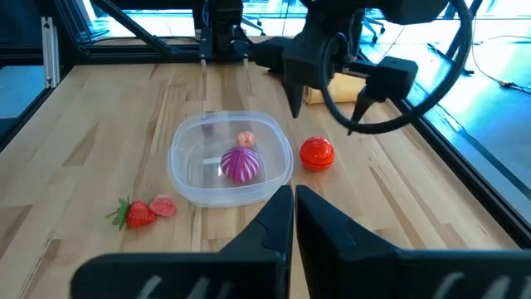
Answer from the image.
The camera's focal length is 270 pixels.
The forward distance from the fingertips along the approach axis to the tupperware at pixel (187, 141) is 33.9cm.
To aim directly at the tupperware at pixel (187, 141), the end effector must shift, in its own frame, down.
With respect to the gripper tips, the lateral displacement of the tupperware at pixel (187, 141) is 15.4cm to the left.
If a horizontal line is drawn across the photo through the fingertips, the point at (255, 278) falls below it.
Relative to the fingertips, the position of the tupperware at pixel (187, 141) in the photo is higher.
